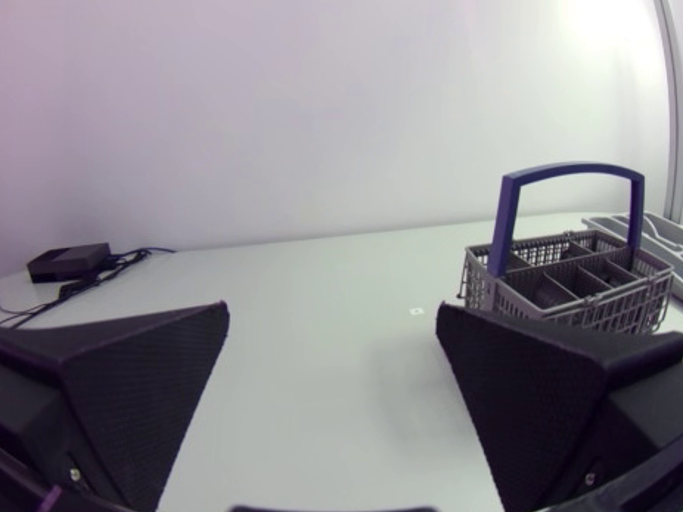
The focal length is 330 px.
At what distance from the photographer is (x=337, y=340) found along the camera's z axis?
41.3 centimetres

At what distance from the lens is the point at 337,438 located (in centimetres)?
26.7

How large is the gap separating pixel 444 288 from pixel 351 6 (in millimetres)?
648

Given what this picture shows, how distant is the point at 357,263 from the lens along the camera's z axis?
63.5 cm

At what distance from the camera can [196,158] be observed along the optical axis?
0.708 m

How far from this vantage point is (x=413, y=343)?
0.393 metres

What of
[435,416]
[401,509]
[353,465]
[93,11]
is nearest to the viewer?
[401,509]

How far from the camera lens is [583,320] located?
21.3 centimetres

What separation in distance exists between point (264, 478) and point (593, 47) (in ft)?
4.237

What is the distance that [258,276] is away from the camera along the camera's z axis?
1.994ft

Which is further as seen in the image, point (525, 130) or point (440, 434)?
point (525, 130)

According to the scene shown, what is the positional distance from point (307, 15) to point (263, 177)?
401 millimetres

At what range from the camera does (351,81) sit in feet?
2.247

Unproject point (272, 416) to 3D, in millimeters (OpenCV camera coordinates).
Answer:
(-66, 158, 295)

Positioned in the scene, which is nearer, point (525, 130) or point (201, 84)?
point (201, 84)

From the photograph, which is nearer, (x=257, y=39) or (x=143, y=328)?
(x=143, y=328)

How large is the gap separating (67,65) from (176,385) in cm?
100.2

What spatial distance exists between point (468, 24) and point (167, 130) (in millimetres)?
792

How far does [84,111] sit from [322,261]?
73.4cm

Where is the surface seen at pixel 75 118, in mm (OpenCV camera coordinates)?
(-702, -347, 620)

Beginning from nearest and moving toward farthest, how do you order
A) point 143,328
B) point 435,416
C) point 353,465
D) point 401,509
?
point 143,328 → point 401,509 → point 353,465 → point 435,416

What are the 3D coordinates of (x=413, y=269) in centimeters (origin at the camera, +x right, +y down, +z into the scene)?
(13.0, 2.5, 59.3)

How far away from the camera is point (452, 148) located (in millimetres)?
764
